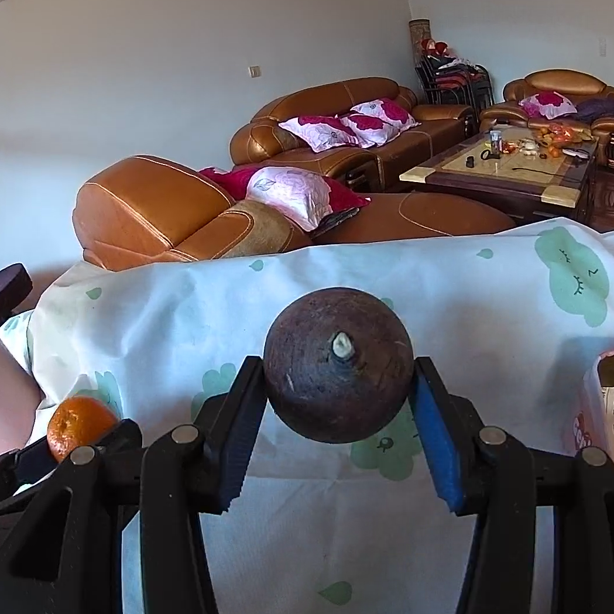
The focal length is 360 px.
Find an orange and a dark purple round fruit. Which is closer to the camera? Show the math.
Orange: at (79, 420), depth ~ 13.8 cm
Dark purple round fruit: at (336, 354), depth ~ 9.4 cm
Compare the depths: 9.4 < 13.8
Closer to the camera: dark purple round fruit
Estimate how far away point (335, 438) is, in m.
0.102
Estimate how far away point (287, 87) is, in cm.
267.4
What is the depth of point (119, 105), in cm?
175.7
